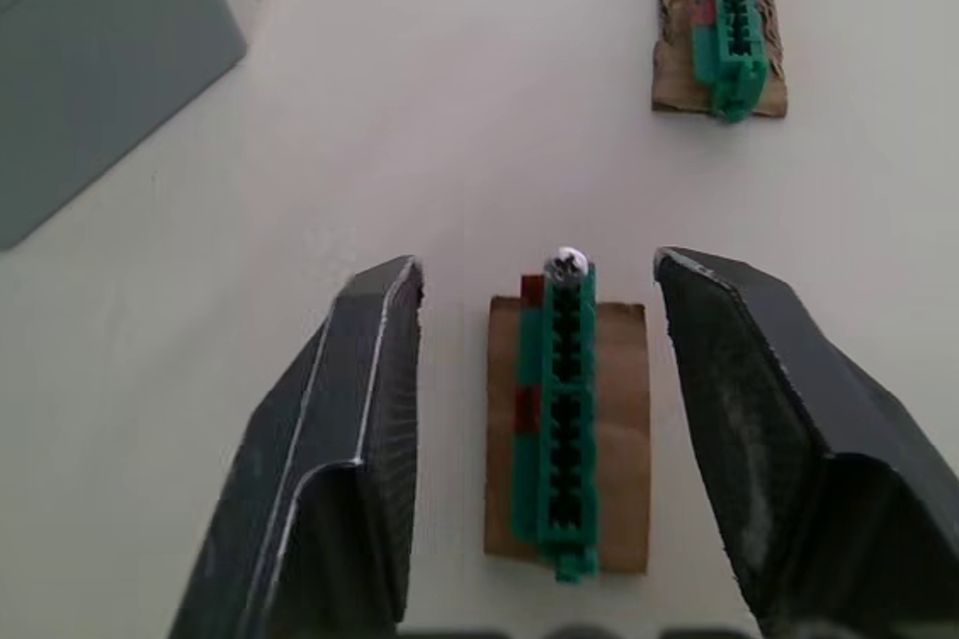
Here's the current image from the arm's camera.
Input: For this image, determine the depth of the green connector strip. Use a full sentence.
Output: The camera sees the green connector strip at a depth of 105 mm.
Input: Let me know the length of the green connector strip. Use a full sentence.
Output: End to end, the green connector strip spans about 48 mm.
